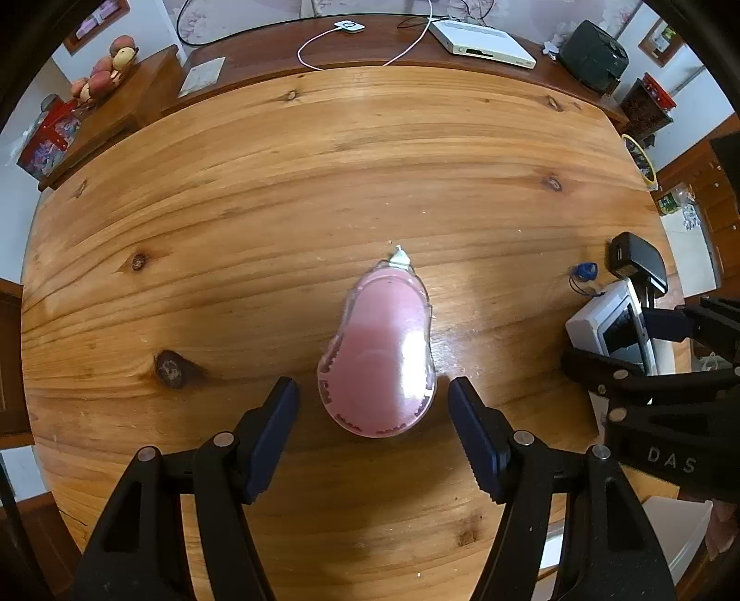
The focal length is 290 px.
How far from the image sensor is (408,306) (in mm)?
112

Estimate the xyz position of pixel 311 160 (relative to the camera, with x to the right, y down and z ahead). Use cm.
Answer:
(-3.2, -8.1, 13.7)

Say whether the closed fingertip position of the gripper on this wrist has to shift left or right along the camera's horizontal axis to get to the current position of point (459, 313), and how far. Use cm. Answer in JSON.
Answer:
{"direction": "right", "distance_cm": 4.2}

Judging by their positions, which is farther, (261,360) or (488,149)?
(488,149)

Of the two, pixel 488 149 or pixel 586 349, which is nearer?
pixel 586 349

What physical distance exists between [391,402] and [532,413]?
7.9 cm

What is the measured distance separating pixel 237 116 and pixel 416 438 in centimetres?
21.6

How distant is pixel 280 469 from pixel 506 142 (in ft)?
0.76

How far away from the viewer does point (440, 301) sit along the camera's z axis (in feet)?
0.42

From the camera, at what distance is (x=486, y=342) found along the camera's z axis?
0.416ft

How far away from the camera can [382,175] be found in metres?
0.14

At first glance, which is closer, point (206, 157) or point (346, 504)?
point (346, 504)

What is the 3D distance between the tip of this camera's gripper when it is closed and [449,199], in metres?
0.10

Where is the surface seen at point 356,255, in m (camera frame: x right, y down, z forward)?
(-0.007, -0.025, 0.130)

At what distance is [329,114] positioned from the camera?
5.65 inches

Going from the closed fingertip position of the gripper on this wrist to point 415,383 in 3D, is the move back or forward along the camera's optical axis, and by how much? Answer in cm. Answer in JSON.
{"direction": "back", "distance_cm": 2.4}

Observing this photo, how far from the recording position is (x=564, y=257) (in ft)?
0.45

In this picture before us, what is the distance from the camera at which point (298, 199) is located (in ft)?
0.43

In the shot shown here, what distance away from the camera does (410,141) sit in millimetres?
143

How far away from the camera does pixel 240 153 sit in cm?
13.6

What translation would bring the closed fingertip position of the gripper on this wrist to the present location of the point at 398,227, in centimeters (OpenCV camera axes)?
(1.4, -7.4, 0.3)

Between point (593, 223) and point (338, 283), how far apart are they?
0.577 feet

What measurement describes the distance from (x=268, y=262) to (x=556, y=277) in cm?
15.3

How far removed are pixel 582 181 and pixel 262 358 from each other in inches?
9.37

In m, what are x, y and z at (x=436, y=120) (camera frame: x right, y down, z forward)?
(0.041, -0.119, 0.148)
